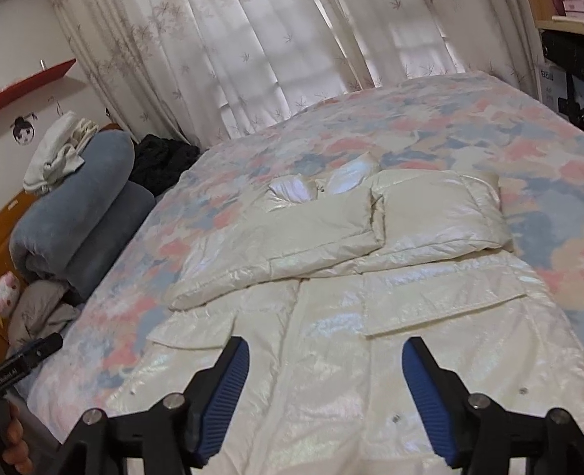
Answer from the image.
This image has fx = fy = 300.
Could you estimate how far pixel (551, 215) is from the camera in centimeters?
31.0

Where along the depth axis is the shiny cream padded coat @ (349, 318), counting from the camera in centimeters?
32.0

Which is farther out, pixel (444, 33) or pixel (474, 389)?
pixel (444, 33)

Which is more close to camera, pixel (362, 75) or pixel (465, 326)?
pixel (465, 326)

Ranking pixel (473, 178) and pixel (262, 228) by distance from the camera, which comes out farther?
pixel (262, 228)

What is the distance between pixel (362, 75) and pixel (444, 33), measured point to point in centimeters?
46.7

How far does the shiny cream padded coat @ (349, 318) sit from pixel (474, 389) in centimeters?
16.4

